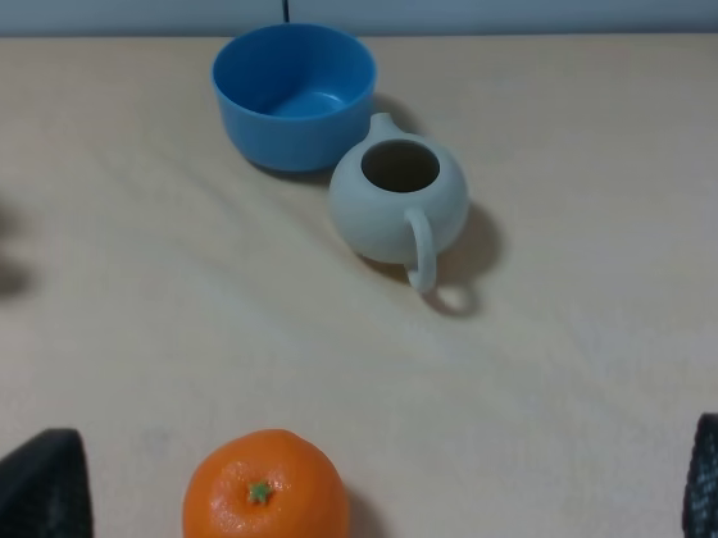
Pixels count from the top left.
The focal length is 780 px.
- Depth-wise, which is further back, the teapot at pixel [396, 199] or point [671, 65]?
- point [671, 65]
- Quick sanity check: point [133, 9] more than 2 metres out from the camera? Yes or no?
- no
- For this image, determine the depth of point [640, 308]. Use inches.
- 19.1 inches
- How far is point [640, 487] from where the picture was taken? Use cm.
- 40.7 centimetres
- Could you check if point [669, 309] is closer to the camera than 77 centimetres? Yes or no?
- yes
